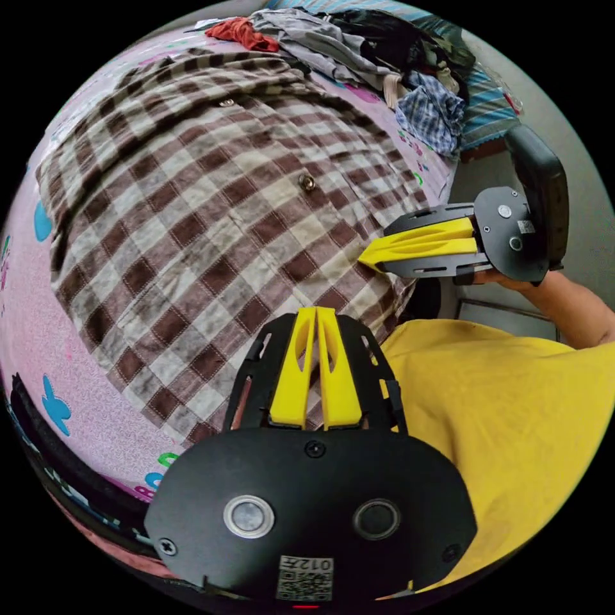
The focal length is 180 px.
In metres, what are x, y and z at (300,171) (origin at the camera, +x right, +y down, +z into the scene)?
(-0.011, -0.191, 0.199)

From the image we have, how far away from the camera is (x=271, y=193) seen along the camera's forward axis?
19.3cm

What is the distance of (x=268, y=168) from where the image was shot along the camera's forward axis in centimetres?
18.4

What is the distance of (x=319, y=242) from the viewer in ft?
0.737

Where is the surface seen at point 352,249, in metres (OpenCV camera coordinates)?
(0.062, -0.090, 0.242)

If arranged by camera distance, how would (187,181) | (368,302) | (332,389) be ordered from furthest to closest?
(368,302) > (187,181) > (332,389)

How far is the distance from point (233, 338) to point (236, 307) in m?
0.036

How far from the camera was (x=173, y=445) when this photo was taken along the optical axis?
0.157 metres

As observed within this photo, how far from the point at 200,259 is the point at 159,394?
0.166 meters

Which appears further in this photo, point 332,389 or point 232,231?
point 232,231

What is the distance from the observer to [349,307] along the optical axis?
25.5 centimetres

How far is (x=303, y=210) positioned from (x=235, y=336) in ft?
0.579

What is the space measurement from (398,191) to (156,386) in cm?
54.5

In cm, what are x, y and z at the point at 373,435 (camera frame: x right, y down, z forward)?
(2.1, 4.0, 4.9)

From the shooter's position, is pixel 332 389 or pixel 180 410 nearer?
pixel 332 389

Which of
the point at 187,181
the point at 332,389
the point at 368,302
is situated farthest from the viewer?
the point at 368,302

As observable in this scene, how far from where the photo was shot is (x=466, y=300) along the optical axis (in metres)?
2.074

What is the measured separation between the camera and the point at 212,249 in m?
0.181

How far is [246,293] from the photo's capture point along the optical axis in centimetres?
20.2

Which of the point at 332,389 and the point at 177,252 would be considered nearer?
the point at 332,389

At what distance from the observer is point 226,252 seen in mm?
188

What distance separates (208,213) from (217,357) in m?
0.168

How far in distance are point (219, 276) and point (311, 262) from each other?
11.4 cm
